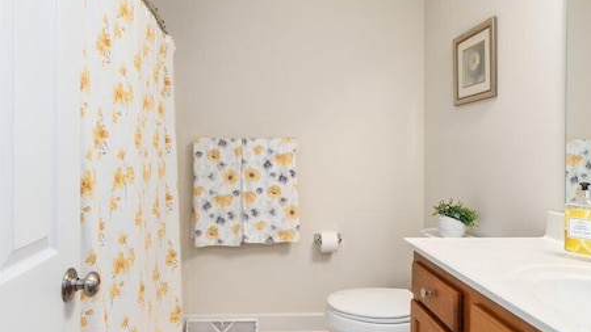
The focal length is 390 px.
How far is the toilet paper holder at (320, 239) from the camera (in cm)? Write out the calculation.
Edges: (314, 239), (342, 238)
Real span ≈ 18.0 cm
Span in pixels = √((342 - 314)² + (239 - 238)²) = 28 px
Depth = focal length · real span / span in pixels = 390 · 18.0 / 28 = 250.7 cm
